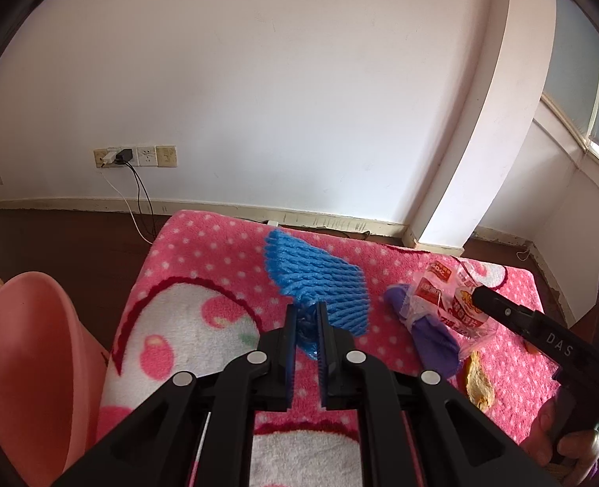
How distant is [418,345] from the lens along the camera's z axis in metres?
0.172

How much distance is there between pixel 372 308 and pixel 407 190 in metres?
0.824

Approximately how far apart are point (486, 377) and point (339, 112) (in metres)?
0.765

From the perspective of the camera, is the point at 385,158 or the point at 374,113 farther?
the point at 385,158

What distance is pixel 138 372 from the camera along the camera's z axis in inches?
4.91

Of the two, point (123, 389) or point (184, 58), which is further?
point (184, 58)

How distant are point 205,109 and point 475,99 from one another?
893 mm

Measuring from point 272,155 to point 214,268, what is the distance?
2.225 feet

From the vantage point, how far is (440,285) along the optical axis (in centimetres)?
16.5

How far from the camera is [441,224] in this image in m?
0.856

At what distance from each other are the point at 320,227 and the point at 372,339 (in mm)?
840

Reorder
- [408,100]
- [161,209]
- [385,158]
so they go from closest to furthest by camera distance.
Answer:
[408,100], [385,158], [161,209]

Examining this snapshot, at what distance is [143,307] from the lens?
6.15 inches

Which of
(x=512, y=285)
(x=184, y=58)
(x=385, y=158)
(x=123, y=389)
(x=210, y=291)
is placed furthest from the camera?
(x=385, y=158)

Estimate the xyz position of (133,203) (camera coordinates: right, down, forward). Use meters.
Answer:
(-0.744, -0.180, 0.891)

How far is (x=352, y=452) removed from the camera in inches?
4.58

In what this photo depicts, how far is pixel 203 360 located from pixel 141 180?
94.7cm

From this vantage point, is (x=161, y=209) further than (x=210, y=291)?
Yes

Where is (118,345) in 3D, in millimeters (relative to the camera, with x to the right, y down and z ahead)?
(-135, 74, 130)

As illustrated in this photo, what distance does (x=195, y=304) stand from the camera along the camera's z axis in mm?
175

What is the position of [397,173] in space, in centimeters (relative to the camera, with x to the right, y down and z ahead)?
(37.1, -26.5, 84.0)

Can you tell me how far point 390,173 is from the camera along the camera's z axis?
843 millimetres

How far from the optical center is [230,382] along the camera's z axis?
64 millimetres
